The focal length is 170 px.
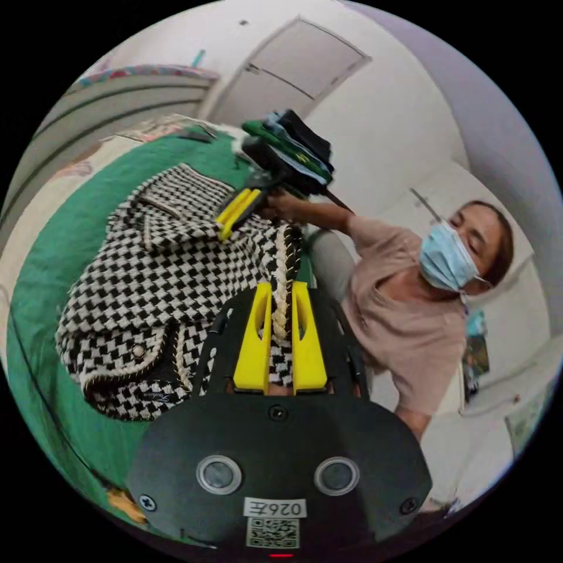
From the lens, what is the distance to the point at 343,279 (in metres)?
0.438

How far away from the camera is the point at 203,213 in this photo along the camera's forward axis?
340 millimetres

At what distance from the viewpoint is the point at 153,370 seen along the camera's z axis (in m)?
0.175
